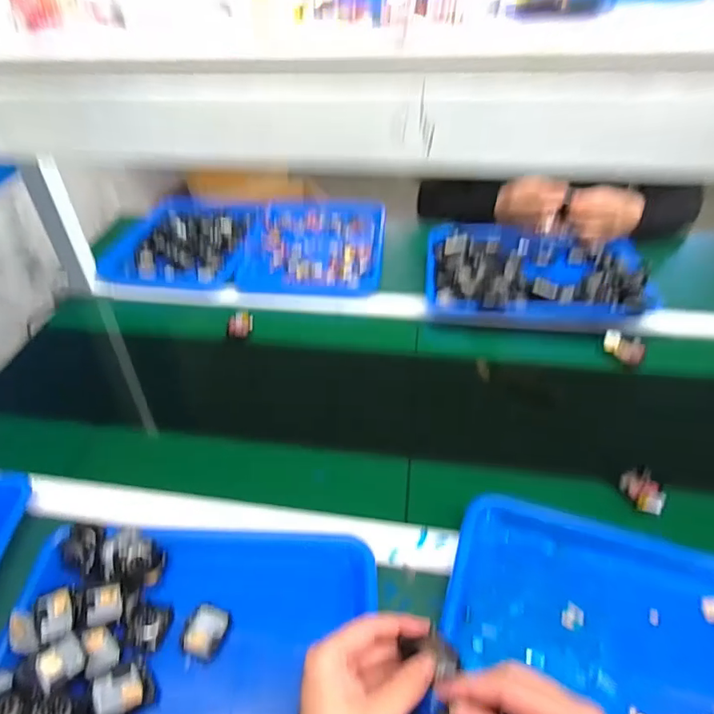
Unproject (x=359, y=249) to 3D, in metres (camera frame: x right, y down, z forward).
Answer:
(-0.001, -0.189, 0.936)

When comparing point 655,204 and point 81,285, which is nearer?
point 81,285

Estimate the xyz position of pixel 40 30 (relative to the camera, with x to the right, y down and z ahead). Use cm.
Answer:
(-18.1, -18.3, 28.7)

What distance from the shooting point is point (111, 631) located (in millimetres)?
407

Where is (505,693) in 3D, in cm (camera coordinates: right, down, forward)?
(8.9, 20.3, 28.7)

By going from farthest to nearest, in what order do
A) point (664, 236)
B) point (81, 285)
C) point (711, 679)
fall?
point (664, 236) → point (81, 285) → point (711, 679)

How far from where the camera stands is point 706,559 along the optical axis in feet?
1.627

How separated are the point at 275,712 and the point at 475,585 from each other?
0.692 feet

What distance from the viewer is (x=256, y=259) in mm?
903

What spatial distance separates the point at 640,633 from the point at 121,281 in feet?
2.826

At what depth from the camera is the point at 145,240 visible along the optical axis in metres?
0.949

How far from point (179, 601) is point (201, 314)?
482 mm

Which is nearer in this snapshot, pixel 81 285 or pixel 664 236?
pixel 81 285

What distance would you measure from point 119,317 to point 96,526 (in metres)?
0.528

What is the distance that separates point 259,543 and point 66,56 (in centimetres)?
41.3

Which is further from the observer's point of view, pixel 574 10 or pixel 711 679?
pixel 711 679

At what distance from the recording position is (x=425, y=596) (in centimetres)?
45.6

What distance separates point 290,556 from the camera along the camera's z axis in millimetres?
467

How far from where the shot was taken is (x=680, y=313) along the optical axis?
1.477 meters

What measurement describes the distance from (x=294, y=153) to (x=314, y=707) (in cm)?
164.6

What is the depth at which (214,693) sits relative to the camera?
375 mm

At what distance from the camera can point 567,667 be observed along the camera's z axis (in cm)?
41.0

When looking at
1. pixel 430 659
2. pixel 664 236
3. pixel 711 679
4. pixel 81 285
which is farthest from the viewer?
pixel 664 236
